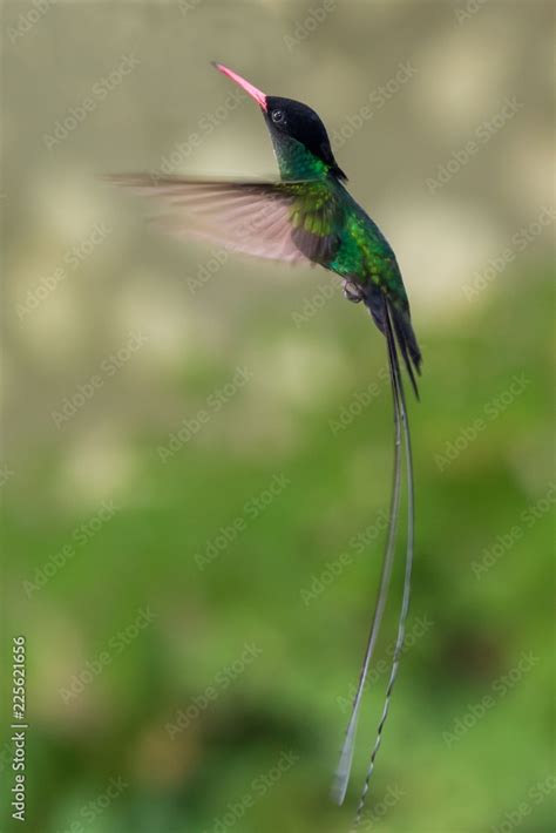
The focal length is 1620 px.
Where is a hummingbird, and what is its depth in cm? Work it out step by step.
Position in the image: (341, 251)
Edges: (230, 69), (359, 820)
Size in the image = √((359 - 230)² + (820 - 69)²) = 762 px
Actual size ≈ 24.4 cm
Depth = focal length · actual size / size in the image = 1620 · 24.4 / 762 = 51.9 cm
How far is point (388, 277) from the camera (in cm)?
54.6
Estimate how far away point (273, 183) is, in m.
0.50
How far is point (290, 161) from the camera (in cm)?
51.4
